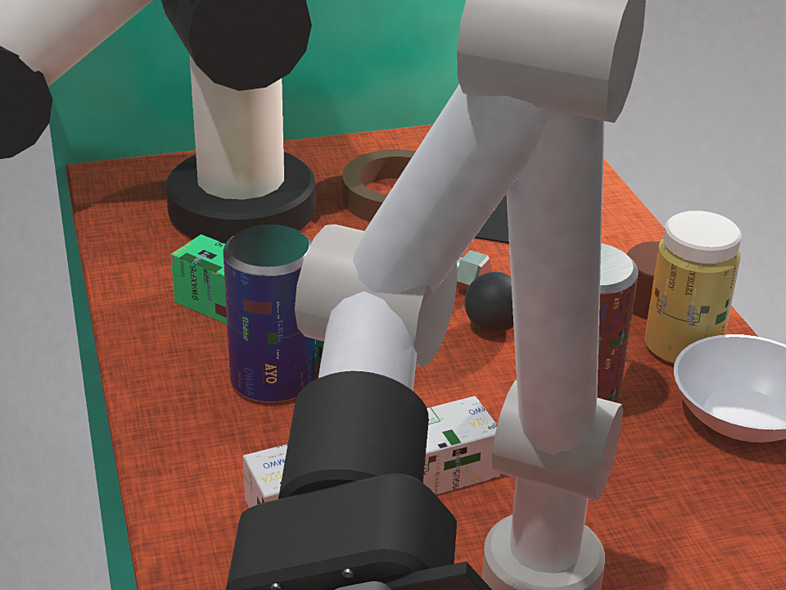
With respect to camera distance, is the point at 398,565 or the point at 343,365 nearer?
the point at 398,565

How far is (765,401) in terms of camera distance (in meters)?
1.019

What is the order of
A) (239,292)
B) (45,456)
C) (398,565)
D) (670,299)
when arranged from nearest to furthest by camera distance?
1. (398,565)
2. (239,292)
3. (670,299)
4. (45,456)

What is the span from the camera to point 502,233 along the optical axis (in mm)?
1218

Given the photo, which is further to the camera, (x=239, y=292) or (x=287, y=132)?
(x=287, y=132)

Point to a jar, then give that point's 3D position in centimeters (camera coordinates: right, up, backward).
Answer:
[692, 282], at (22.5, 1.0, -101.1)

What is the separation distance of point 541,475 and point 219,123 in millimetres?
512

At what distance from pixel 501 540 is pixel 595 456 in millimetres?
119

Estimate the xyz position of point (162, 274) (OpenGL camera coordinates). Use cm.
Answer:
(-19.8, 1.7, -115.2)

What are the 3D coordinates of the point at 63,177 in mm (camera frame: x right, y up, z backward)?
(-324, 115, -1319)

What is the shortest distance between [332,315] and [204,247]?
48.3cm

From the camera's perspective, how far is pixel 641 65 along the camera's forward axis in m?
3.451

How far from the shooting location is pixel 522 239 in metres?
0.627

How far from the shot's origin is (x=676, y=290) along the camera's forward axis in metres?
1.021

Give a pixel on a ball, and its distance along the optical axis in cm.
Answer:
(490, 302), 106.1 cm

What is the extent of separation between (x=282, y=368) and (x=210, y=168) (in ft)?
0.881

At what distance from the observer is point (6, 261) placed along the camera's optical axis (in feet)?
8.570

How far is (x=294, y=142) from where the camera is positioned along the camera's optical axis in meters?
1.360

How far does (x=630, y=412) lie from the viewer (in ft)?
3.315
